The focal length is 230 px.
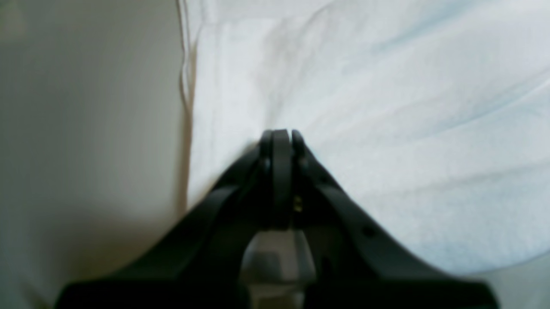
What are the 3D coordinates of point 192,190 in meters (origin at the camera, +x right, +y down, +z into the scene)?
(-0.049, 0.019, 0.130)

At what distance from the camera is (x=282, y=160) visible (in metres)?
0.099

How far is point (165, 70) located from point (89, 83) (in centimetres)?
6.0

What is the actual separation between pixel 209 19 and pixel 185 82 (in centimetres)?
4.6

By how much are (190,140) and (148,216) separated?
0.162 feet

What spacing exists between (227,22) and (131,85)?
0.243 feet

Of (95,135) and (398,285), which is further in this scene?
(95,135)

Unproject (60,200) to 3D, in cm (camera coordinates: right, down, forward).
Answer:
(-14.5, 2.9, 15.2)

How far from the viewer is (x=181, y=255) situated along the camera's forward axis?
0.182 ft

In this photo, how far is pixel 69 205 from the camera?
15.0cm

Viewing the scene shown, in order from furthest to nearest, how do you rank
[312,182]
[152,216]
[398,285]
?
1. [152,216]
2. [312,182]
3. [398,285]

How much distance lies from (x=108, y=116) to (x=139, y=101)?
2.5 cm

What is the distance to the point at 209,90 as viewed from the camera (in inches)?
5.54

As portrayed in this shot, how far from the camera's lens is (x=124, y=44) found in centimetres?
15.6

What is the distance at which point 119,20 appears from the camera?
160 mm

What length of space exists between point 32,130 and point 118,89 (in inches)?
3.07

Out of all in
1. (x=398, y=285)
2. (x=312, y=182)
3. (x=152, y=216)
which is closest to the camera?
(x=398, y=285)

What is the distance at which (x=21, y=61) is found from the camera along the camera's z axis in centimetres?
17.4

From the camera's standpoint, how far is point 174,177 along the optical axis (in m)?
0.132

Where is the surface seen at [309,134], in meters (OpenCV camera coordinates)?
(0.017, -0.013, 0.133)

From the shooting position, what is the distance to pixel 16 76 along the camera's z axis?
173mm

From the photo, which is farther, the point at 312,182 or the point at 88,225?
the point at 88,225
